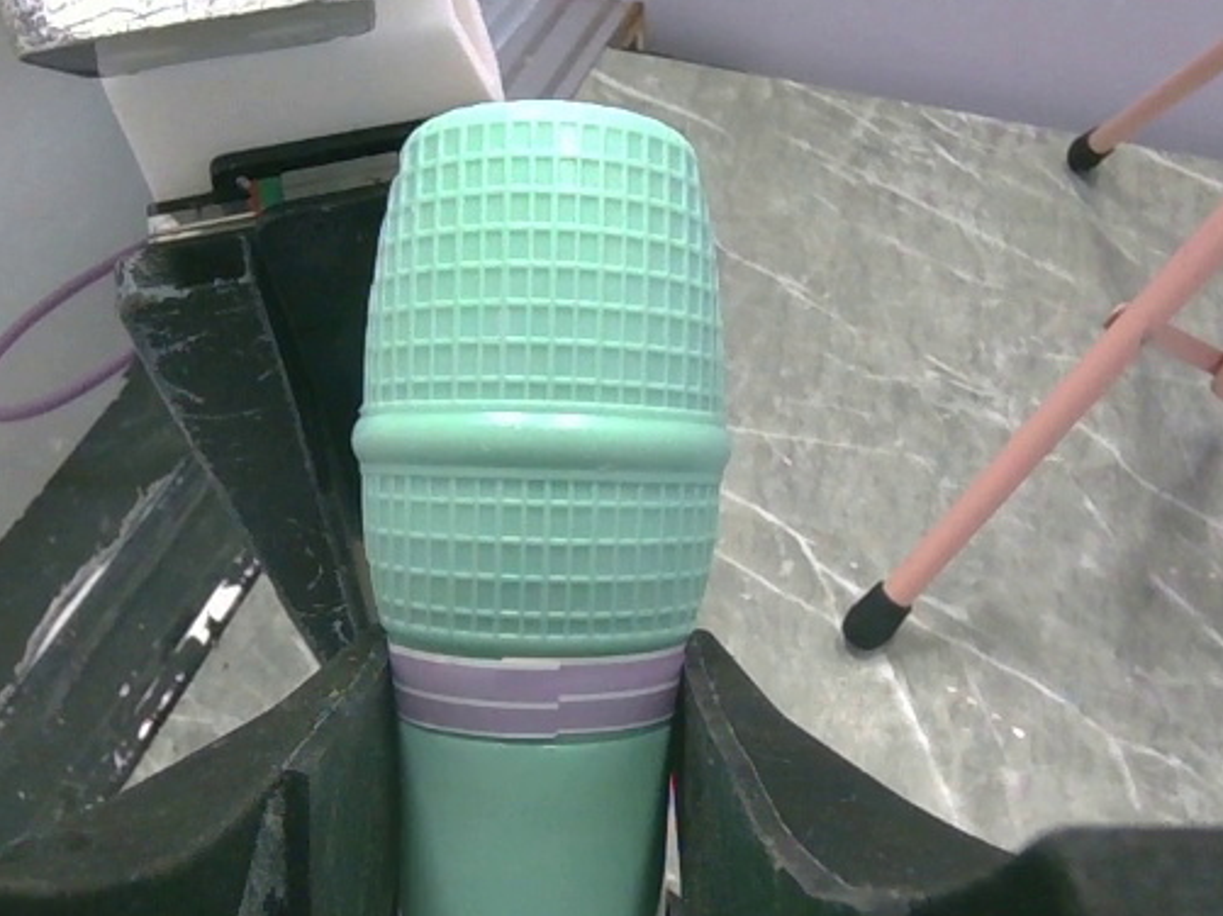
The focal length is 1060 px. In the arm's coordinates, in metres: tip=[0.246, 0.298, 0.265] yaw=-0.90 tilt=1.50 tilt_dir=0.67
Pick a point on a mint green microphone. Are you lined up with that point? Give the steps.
Mint green microphone: pixel (537, 432)
Spot straight below the gripper: (538, 656)
Offset right in the picture ≈ 0.003 m
Offset up in the picture ≈ -0.003 m
Picture right, in the arm's axes = (cos(yaw), sin(yaw)) = (cos(-0.90), sin(-0.90)) = (0.622, -0.783)
Picture up, in the arm's axes = (-sin(yaw), cos(yaw)) = (0.783, 0.622)
Move = offset right * picture right + offset up * picture up = 0.003 * (0.622, -0.783) + (-0.003) * (0.783, 0.622) = (0.000, -0.004) m
New position = tip + move = (0.246, 0.298) + (0.000, -0.004) = (0.246, 0.294) m
Length of the move = sqrt(0.000^2 + (-0.004)^2) = 0.004 m
Lined up (within 0.02 m)? 0.004 < 0.02, so yes
